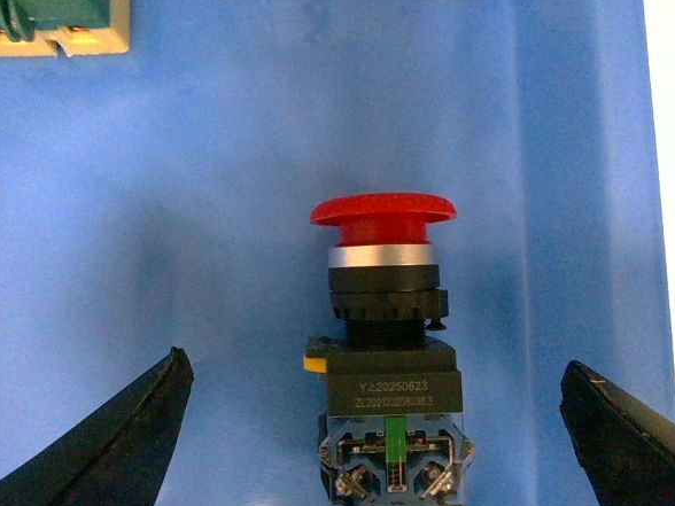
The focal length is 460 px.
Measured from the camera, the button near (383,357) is 10.7 cm away.
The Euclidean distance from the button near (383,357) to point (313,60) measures 10.2 cm.
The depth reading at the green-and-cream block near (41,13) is 12.3 cm.
